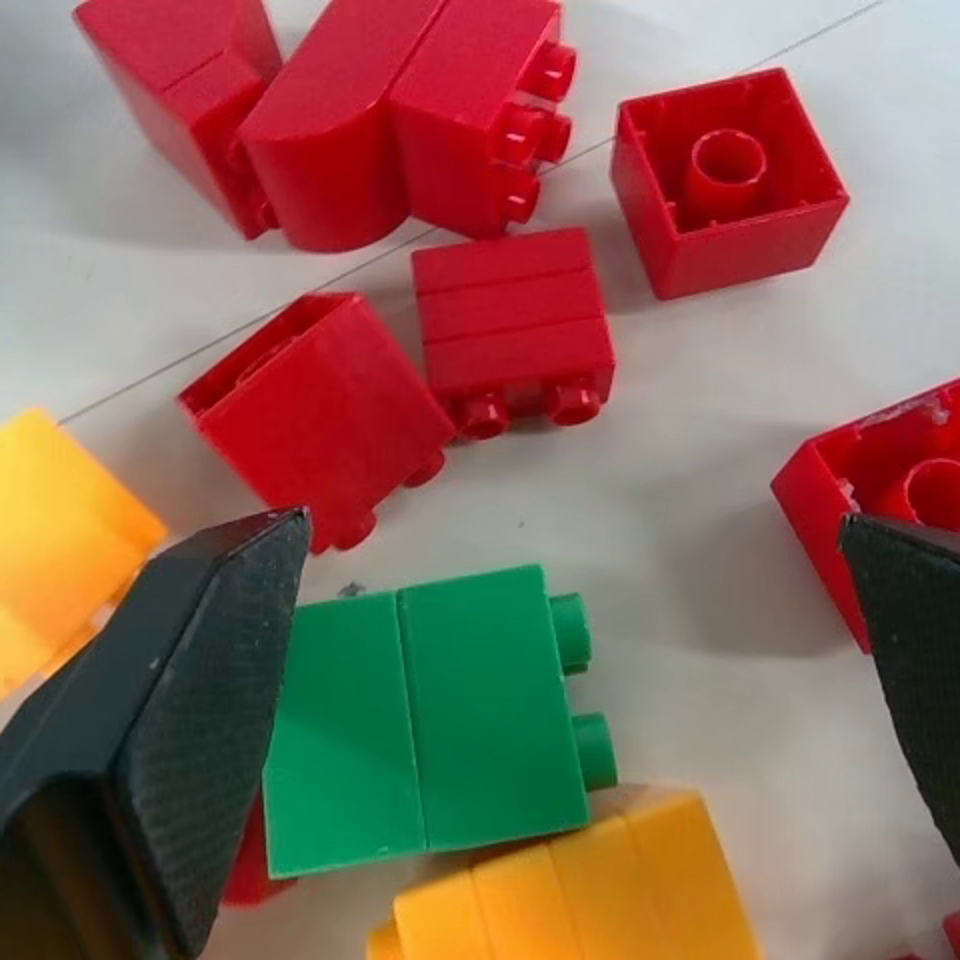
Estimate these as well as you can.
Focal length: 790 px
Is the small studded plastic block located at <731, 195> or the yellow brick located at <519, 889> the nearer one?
Pretty sure it's the yellow brick.
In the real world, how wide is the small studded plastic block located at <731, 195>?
0.036 m, roughly.
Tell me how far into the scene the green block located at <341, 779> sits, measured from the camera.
Maybe 0.101 m.
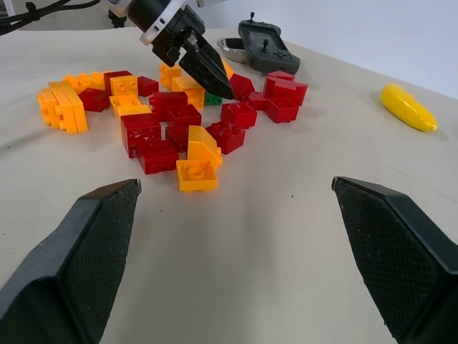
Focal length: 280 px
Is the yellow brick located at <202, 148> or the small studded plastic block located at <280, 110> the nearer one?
Pretty sure it's the yellow brick.
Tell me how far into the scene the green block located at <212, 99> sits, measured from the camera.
Maybe 0.371 m.
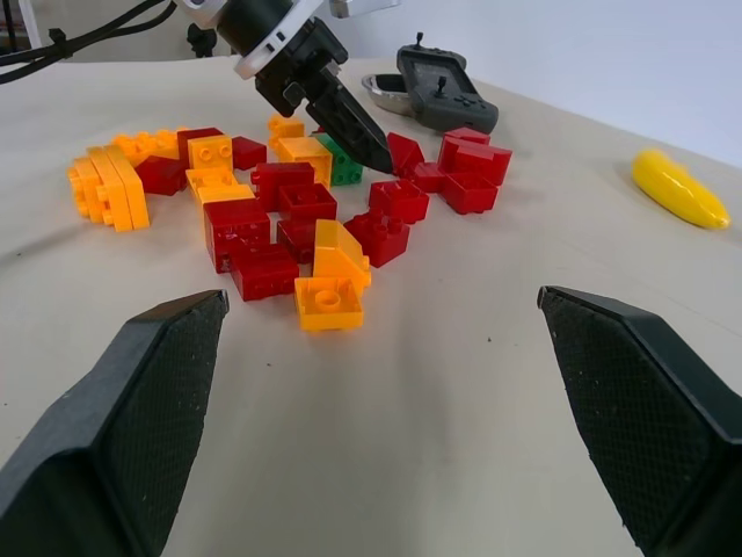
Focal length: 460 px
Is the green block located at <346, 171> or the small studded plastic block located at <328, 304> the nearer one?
Pretty sure it's the small studded plastic block.
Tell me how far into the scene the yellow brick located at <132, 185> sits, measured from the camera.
Maybe 0.268 m.
